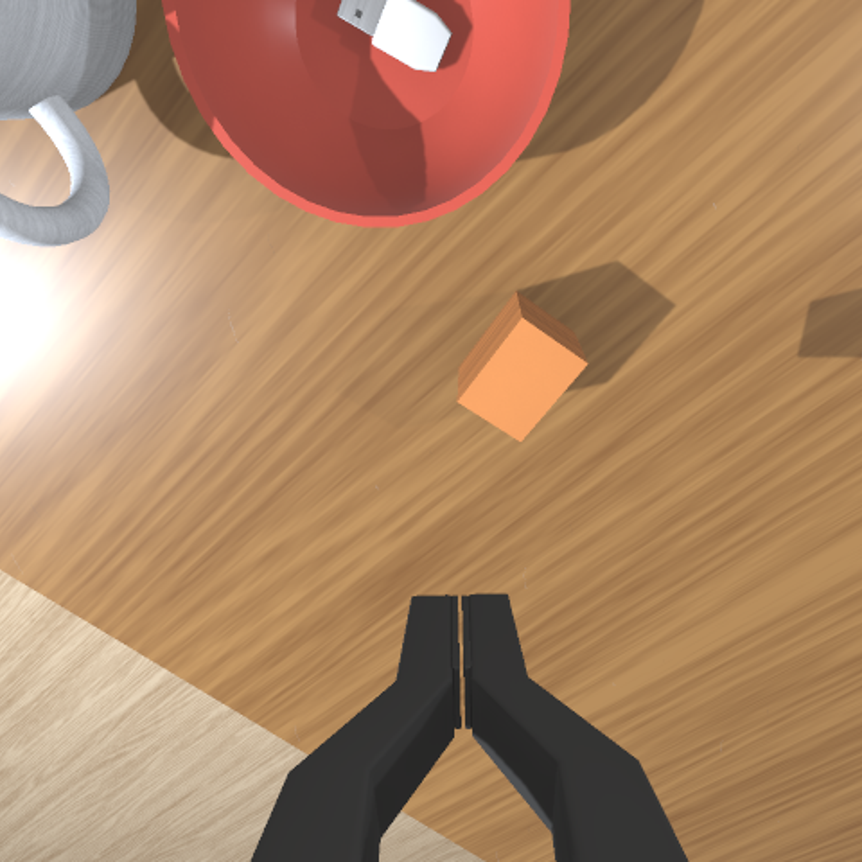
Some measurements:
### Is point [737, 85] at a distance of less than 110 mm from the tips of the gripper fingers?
Nope

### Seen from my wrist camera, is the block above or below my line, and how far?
36 mm up

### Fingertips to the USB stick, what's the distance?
Around 170 mm

